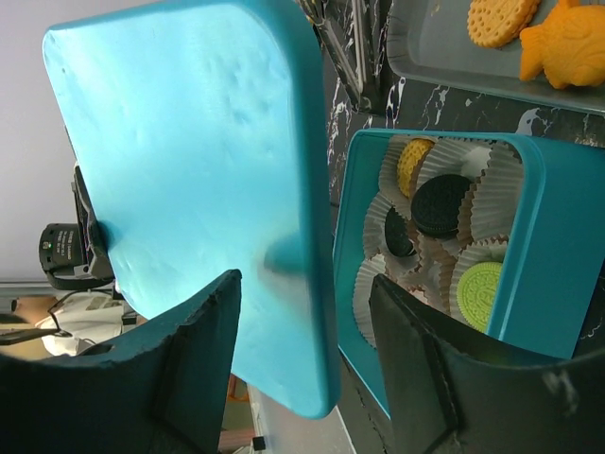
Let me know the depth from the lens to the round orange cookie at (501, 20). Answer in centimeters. roughly 21.7 centimeters
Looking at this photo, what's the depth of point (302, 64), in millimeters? roughly 98 millimeters
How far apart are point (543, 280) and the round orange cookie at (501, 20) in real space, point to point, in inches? roughly 6.2 inches
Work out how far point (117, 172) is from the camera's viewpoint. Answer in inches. roughly 7.6 inches
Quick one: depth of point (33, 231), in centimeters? roughly 71.3 centimeters
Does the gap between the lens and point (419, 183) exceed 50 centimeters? no
